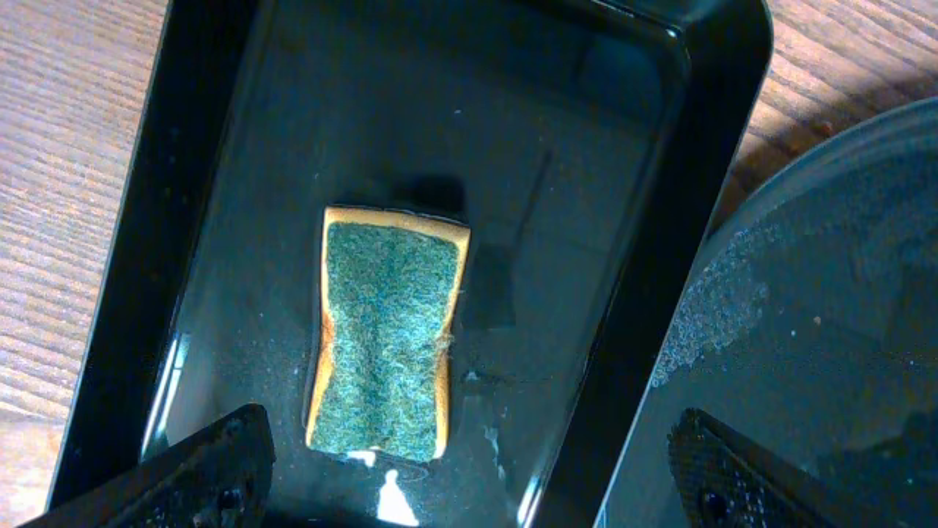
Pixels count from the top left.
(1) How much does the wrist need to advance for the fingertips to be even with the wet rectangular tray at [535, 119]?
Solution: ~13.1 centimetres
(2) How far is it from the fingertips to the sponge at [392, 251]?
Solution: ~8.8 centimetres
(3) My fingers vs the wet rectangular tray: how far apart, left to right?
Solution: 2.6 centimetres to the right
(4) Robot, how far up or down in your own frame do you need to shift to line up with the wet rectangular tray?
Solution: 4.0 centimetres up
